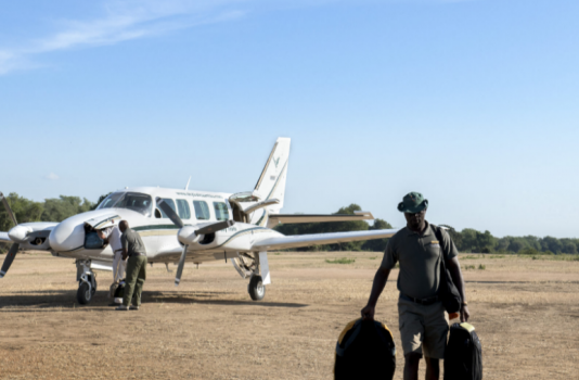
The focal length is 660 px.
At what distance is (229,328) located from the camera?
12626 mm

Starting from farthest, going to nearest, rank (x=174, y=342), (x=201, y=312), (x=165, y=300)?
1. (x=165, y=300)
2. (x=201, y=312)
3. (x=174, y=342)

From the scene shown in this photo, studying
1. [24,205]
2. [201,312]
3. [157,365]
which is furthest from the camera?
[24,205]

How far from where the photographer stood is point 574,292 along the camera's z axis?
2210 centimetres

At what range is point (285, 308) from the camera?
1658cm

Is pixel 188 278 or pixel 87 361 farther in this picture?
pixel 188 278

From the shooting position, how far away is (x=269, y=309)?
53.6 ft

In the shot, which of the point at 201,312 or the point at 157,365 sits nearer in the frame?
the point at 157,365

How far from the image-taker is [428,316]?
594 cm

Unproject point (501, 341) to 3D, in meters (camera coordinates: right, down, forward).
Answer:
(3.55, 2.54, 11.17)

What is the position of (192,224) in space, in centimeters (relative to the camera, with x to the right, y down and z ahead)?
(-281, 99, 1891)

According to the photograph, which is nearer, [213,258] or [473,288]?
[213,258]

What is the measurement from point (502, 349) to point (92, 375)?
20.5 feet

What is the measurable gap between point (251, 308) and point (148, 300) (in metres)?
3.51

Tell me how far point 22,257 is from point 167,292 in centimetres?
4476

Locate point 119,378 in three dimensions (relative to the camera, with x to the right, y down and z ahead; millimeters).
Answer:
(-2027, 2249, 7723)

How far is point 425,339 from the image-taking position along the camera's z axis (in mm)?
6058

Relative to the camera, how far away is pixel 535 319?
14.4 m

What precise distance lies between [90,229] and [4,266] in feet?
12.2

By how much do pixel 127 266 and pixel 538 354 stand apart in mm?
9355

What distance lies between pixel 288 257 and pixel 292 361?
60.3 meters

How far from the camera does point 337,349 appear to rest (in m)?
6.21

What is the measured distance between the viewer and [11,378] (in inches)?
301
